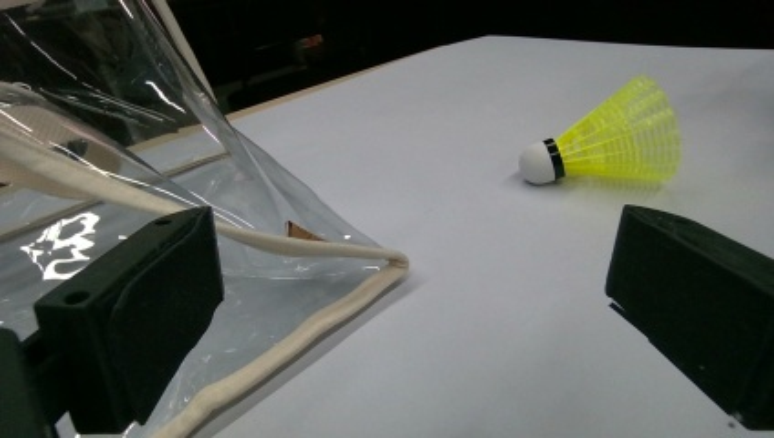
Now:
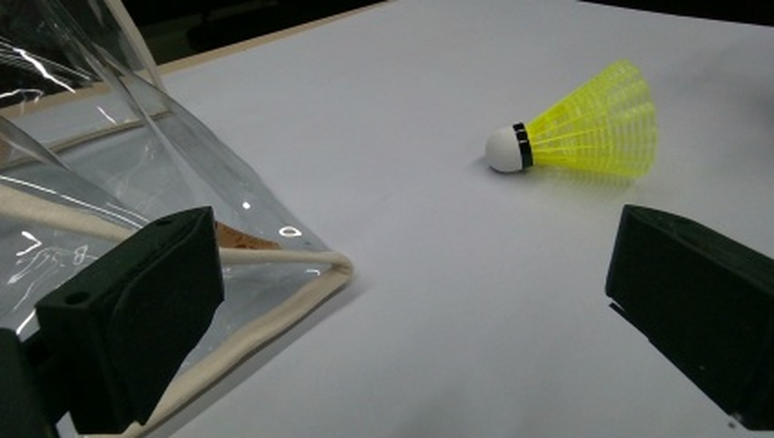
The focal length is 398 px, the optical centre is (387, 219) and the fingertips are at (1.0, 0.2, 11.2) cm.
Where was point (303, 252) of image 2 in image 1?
[366, 247]
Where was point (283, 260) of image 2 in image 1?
[348, 253]
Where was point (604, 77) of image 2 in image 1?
[624, 91]
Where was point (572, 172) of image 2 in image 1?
[603, 181]
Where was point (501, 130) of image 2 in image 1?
[532, 146]
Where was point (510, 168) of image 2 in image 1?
[544, 180]
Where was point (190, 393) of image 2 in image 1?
[264, 373]
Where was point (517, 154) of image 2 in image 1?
[549, 165]
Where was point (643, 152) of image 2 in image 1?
[668, 154]
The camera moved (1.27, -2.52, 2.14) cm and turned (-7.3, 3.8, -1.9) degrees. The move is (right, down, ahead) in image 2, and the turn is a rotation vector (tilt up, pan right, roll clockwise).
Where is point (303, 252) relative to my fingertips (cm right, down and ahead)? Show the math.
Same point in image 1: (366, 247)
Lens distortion: small
Corrected for the turn = (366, 247) rotated by (7.3, -3.8, 1.9) degrees = (339, 195)
Parallax in y = 195 - 252 = -57 px
Pixels from centre = 195 - 219 = -24 px
Depth = (focal length × move down - pixels from centre × move ahead) / parallax = (398 × (-2.52) - (-24) × 2.14) / (-57) = (-1002.96 - (-51.36)) / (-57) = -951.6 / (-57) = 16.7 cm
Right of the camera = (x - centre x) × depth / focal length = (303 - 387) × 16.7 / 398 = -3.5 cm
Down from the camera = (y - centre y) × depth / focal length = (252 - 219) × 16.7 / 398 = 1.4 cm
Offset = (right, down, depth) - fingertips = (-3.5, 1.4, 16.7) - (1.0, 0.2, 11.2) = (-4.5, 1.2, 5.5) cm
Between the fingers? no
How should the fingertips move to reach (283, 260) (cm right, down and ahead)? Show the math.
Same point in image 1: (348, 253)
Lens distortion: small
Corrected for the turn = (348, 253) rotated by (7.3, -3.8, 1.9) degrees = (321, 201)
Parallax in y = 201 - 260 = -59 px
Pixels from centre = 201 - 219 = -18 px
Depth = (focal length × move down - pixels from centre × move ahead) / parallax = (398 × (-2.52) - (-18) × 2.14) / (-59) = (-1002.96 - (-38.52)) / (-59) = -964.44 / (-59) = 16.3 cm
Right of the camera = (x - centre x) × depth / focal length = (283 - 387) × 16.3 / 398 = -4.3 cm
Down from the camera = (y - centre y) × depth / focal length = (260 - 219) × 16.3 / 398 = 1.7 cm
Offset = (right, down, depth) - fingertips = (-4.3, 1.7, 16.3) - (1.0, 0.2, 11.2) = (-5.3, 1.5, 5.1) cm
Between the fingers? no
